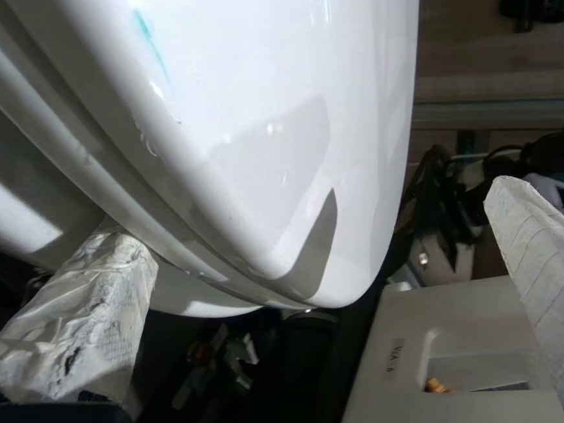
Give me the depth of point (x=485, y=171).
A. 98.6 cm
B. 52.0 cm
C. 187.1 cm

B.

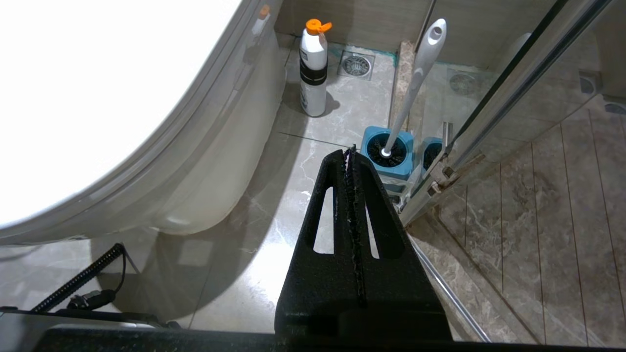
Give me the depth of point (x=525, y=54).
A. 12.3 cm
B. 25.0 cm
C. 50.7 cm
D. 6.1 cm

B.

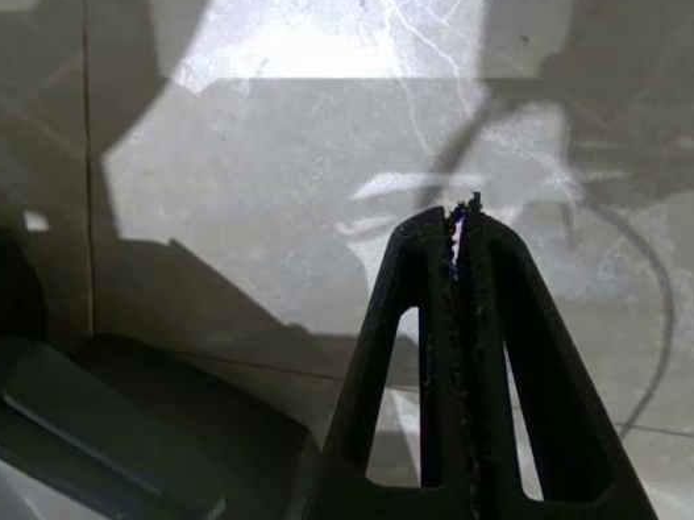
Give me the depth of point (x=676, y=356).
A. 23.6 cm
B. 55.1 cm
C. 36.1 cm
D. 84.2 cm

B.

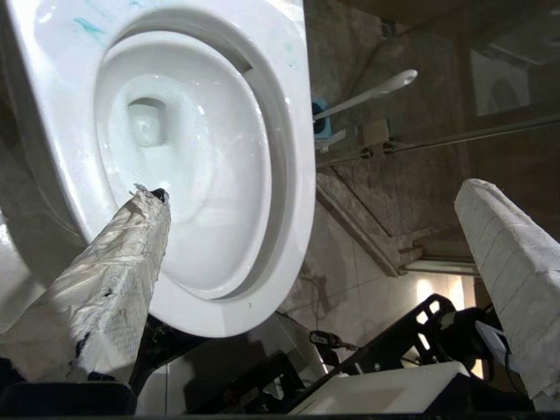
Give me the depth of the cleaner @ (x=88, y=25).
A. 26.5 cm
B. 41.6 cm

B.

